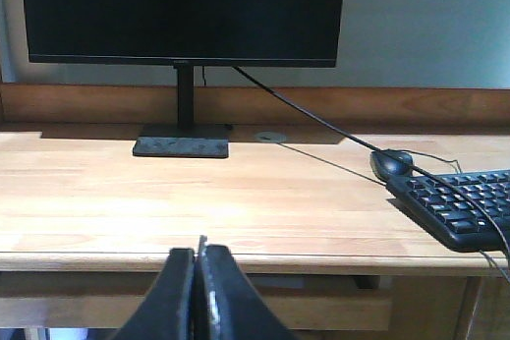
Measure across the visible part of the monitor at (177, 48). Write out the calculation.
Actual size ≈ 53.0 cm
Opposite edges: (28, 48), (337, 48)
Size in pixels = 337 - 28 = 309 px
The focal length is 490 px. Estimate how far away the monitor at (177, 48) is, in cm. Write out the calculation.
Distance = focal length · actual size / size in pixels = 490 · 53.0 / 309 = 84.0 cm
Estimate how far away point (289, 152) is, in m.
0.891
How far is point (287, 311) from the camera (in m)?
0.606
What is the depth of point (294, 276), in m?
0.615
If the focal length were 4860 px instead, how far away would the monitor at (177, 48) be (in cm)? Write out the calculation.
Distance = focal length · actual size / size in pixels = 4860 · 53.0 / 309 = 833.6 cm
